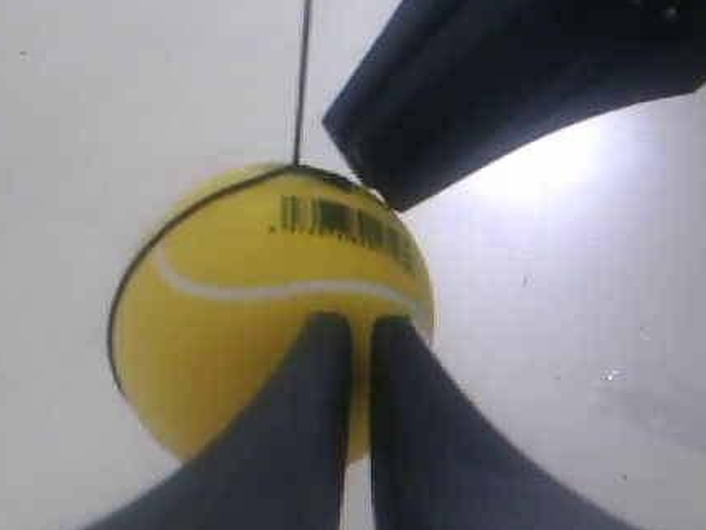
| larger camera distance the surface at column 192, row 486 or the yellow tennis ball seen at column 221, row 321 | The yellow tennis ball seen at column 221, row 321. |
